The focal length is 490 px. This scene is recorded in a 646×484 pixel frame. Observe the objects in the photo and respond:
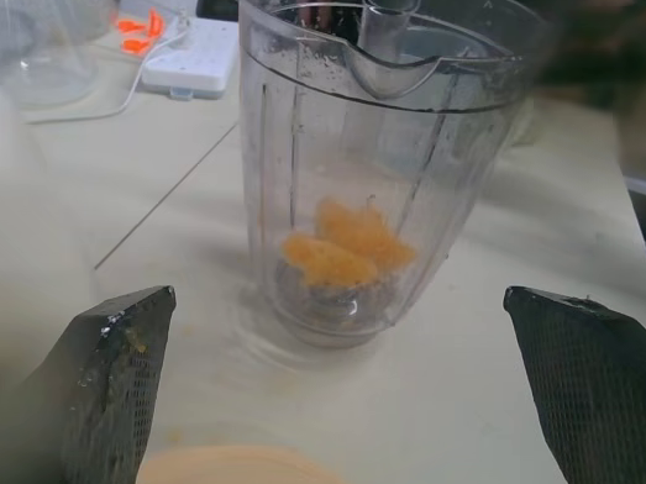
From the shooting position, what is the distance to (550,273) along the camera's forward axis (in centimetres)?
36.9

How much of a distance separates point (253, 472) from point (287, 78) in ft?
0.510

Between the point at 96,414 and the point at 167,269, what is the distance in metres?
0.261

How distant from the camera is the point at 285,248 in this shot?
0.240 metres

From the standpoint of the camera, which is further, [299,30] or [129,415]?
[299,30]

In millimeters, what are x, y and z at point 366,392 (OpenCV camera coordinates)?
(23, 80, 260)

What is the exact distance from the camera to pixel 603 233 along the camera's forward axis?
0.432 meters

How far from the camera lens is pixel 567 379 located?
8.0cm

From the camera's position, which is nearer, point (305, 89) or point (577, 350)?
point (577, 350)

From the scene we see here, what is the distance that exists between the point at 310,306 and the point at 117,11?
1.881 feet

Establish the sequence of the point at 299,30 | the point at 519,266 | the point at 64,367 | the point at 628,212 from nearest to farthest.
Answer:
1. the point at 64,367
2. the point at 299,30
3. the point at 519,266
4. the point at 628,212

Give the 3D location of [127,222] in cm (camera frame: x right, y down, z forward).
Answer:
(-14.0, -1.4, 34.2)

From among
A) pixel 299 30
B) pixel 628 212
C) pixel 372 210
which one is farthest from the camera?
pixel 628 212

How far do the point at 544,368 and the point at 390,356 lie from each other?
0.199 meters

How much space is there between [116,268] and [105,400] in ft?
0.862

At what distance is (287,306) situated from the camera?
0.263 meters

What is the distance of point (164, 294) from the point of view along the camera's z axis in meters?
0.093

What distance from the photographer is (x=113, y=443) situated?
0.210 feet

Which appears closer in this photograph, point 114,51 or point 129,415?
point 129,415

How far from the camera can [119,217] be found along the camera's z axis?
34.6 cm

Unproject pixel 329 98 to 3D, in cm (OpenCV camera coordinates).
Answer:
(0.2, -5.1, 17.5)

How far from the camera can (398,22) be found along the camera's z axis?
0.257 m

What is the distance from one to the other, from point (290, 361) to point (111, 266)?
0.133 m
